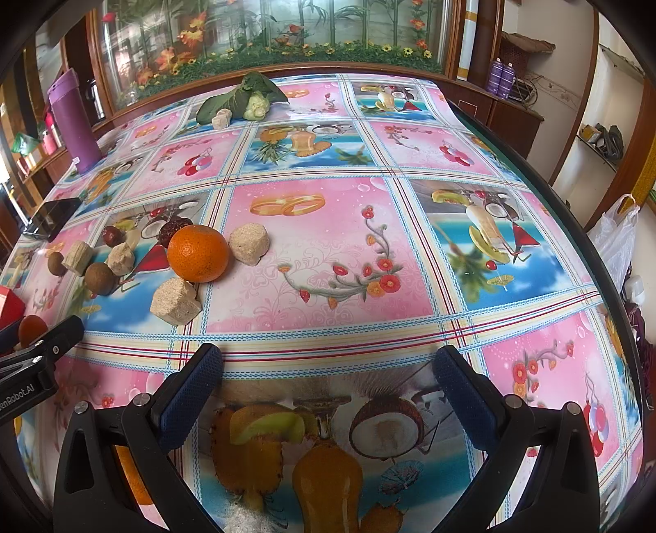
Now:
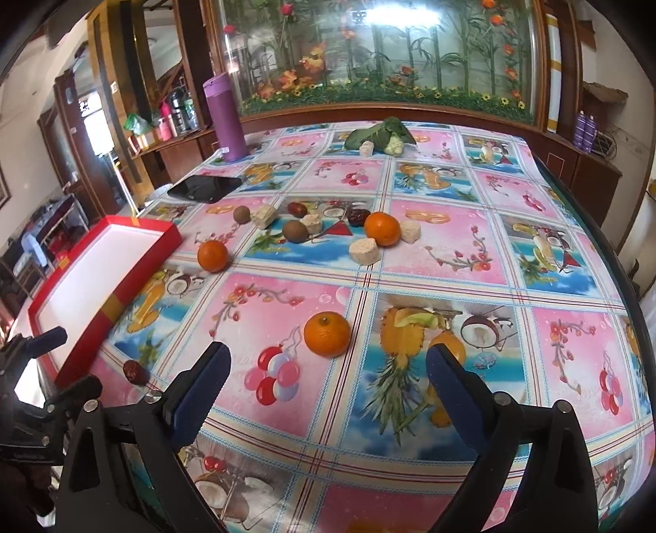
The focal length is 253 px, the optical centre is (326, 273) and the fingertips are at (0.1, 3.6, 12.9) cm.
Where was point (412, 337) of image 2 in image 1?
[263, 460]
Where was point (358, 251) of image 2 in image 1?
[159, 310]
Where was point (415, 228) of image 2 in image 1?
[254, 239]
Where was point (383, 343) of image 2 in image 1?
[220, 474]
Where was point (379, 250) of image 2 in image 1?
[199, 293]
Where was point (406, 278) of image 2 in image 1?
[242, 342]
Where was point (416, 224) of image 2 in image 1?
[259, 228]
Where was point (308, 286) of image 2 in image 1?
[117, 375]
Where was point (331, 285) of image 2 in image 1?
[139, 371]
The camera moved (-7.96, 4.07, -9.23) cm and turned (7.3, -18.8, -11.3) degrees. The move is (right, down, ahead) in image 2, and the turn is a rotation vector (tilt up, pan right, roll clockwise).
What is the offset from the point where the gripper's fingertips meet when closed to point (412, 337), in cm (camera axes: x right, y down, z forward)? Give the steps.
Match in image 1: (263, 460)
Lens distortion: too large to triangulate
Depth ~ 17.3 cm
Right of the camera ~ 6.3 cm
Down from the camera ~ 4.6 cm
Offset = (right, down, depth) - fingertips = (6.3, 4.6, 17.3) - (0.1, 3.6, 12.9) = (6.2, 1.0, 4.4) cm
Is that point where the fingertips would close? no
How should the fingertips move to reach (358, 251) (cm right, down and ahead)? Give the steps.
Match in image 1: (159, 310)
Lens distortion: too large to triangulate
Depth ~ 22.4 cm
Right of the camera = (x - centre x) * depth / focal length = (358 - 326) * 22.4 / 253 = 2.8 cm
Down from the camera = (y - centre y) * depth / focal length = (251 - 273) * 22.4 / 253 = -1.9 cm
Offset = (right, down, depth) - fingertips = (2.8, -1.9, 22.4) - (0.1, 3.6, 12.9) = (2.7, -5.5, 9.5) cm
Is that point where the fingertips would close? no
